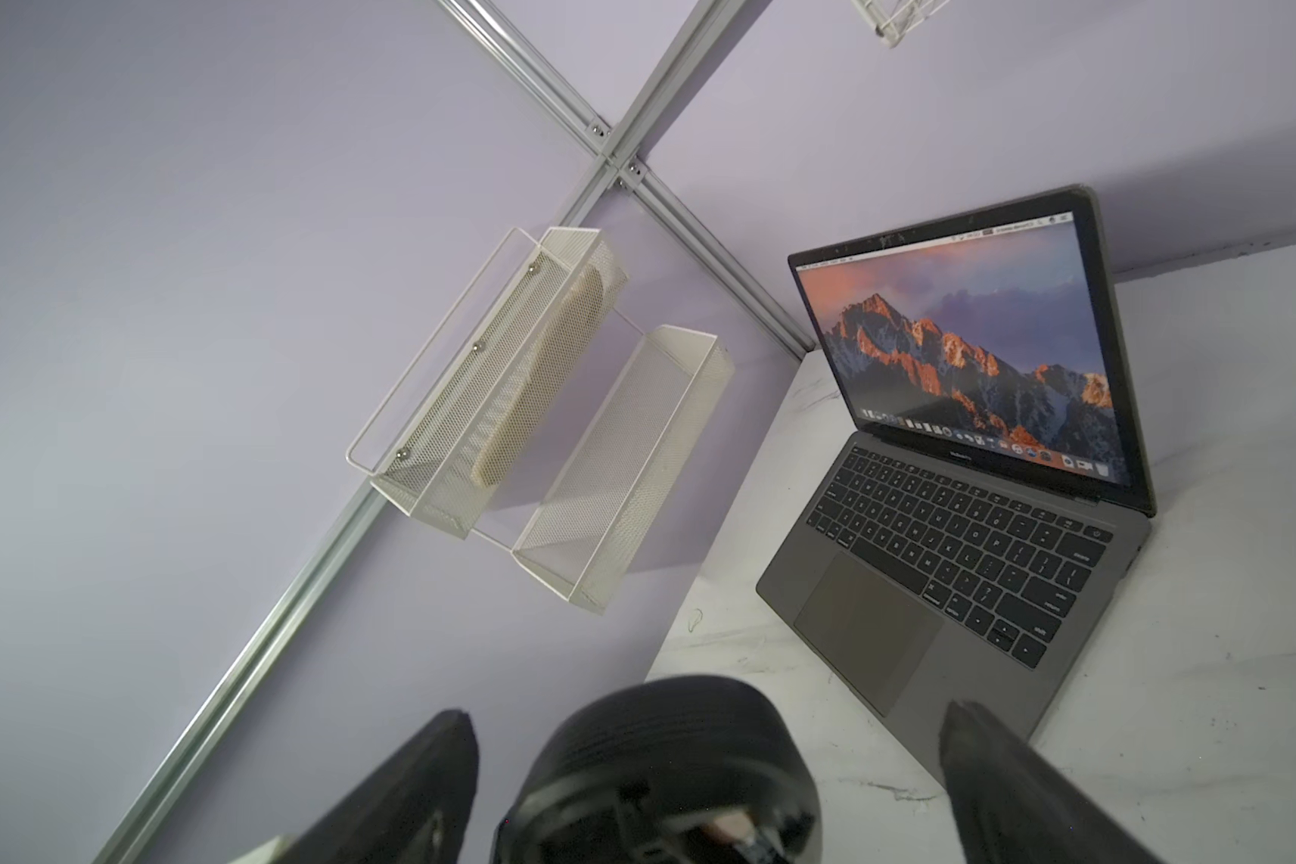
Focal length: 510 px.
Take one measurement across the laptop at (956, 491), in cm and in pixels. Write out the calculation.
Actual size ≈ 33.4 cm
Endpoints: (795, 523), (1144, 455)
Size in pixels = √((1144 − 795)² + (523 − 455)²) = 356 px
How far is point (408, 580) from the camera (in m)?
0.593
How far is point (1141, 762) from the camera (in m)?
0.279
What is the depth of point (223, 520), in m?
0.514
